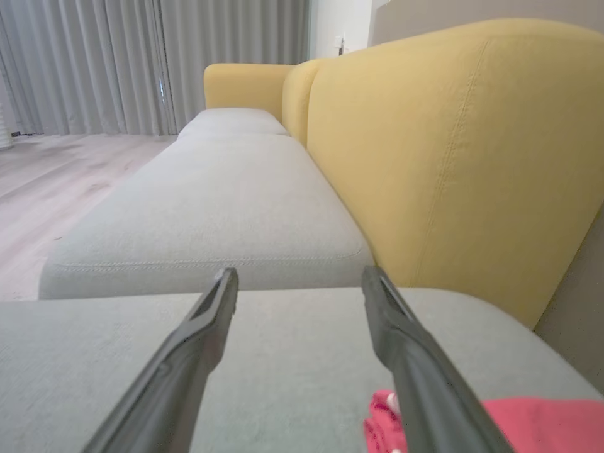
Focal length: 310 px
- Is the surface at (22, 326) in excess of 60 cm from the lens?
- No
- depth of the surface at (569, 330)
Answer in cm.
- 53.0 cm
- distance camera the surface at (146, 49)
Answer in cm.
- 300.8 cm
- Give me the range from the camera to the surface at (188, 87). Answer in cm.
- 318.5 cm
- What's the camera depth reading for the surface at (476, 379), in cm?
- 26.3 cm
